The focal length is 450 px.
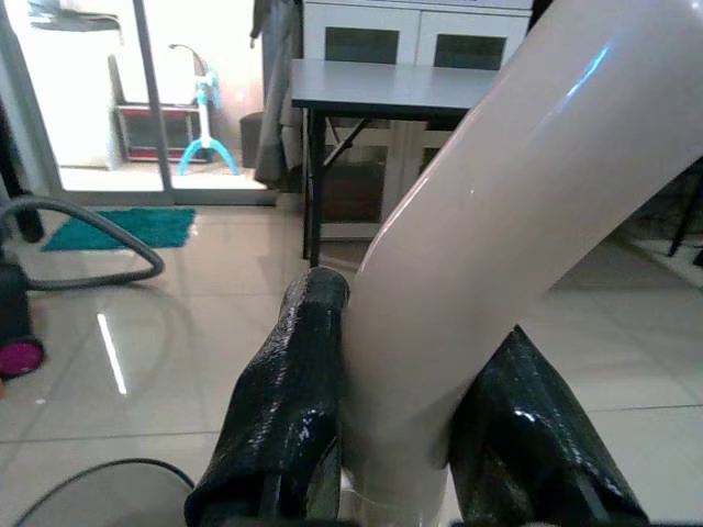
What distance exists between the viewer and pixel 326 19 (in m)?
1.187

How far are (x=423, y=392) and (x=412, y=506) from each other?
0.094ft

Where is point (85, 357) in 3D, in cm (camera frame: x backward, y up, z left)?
(-105.3, -24.0, 62.4)

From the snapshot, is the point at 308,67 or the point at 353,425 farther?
the point at 308,67

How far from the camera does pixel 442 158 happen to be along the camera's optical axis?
0.199 feet

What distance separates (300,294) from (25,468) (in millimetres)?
1046

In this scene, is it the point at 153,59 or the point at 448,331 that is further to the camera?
the point at 153,59

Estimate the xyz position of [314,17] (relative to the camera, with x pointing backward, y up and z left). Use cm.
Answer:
(-118.2, 62.9, 9.4)

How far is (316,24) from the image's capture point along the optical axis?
46.91 inches

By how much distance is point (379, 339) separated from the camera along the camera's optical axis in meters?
0.062

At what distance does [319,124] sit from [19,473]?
0.858 metres

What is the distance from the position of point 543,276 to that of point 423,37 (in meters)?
1.328

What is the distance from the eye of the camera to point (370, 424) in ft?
0.218

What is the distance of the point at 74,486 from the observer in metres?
0.601

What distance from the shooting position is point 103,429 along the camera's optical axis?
0.900 meters

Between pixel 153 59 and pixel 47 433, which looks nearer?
pixel 47 433

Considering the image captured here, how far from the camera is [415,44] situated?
123.7 centimetres

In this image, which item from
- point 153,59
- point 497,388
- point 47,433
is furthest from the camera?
point 153,59

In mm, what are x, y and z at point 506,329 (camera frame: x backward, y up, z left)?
(-61, -10, -21)

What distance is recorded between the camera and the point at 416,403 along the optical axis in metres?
0.064

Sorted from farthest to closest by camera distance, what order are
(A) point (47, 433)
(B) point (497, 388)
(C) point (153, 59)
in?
(C) point (153, 59), (A) point (47, 433), (B) point (497, 388)

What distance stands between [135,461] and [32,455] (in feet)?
1.274

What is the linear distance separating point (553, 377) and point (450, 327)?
0.58 inches
